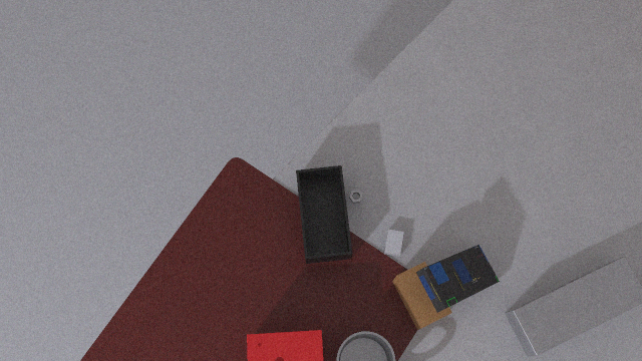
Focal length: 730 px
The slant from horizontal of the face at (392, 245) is 0 degrees.
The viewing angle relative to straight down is 15 degrees.
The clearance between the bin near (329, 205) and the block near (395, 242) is 2.1 in.
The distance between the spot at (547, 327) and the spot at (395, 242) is 10.1 in.
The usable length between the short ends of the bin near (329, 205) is 5.2 in.
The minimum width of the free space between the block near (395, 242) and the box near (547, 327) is 7.2 in.
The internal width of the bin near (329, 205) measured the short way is 2.5 in.
